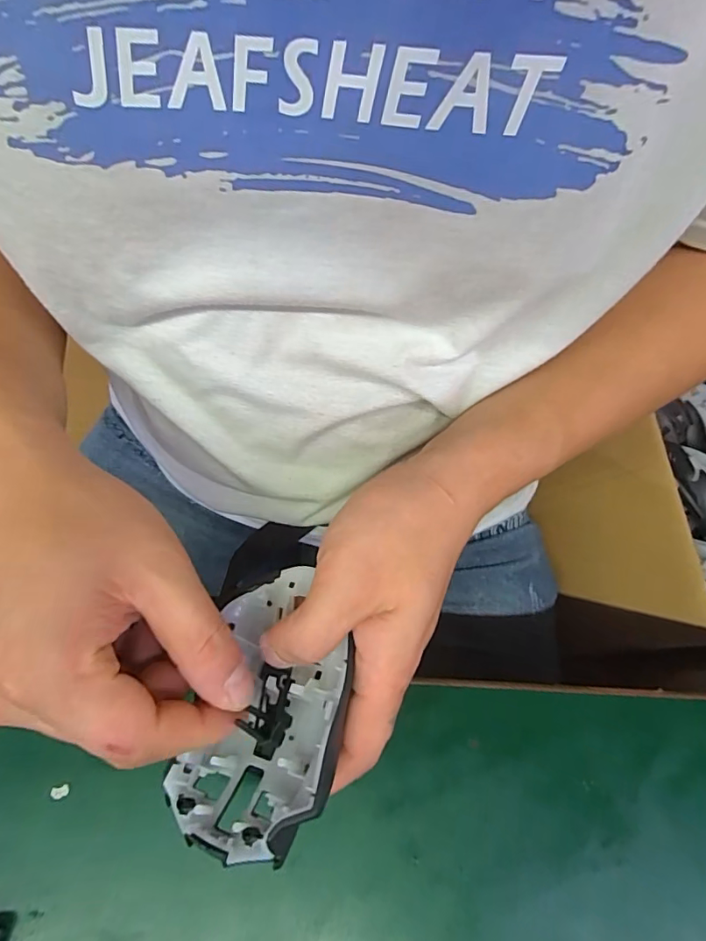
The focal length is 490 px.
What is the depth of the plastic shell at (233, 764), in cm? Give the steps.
Edge pixels: (314, 568), (216, 854)
True size ≈ 13.7 cm
Size in pixels = √((314 − 216)² + (854 − 568)²) = 302 px
Distance from the camera = focal length × true size / size in pixels = 490 × 13.7 / 302 = 22.2 cm
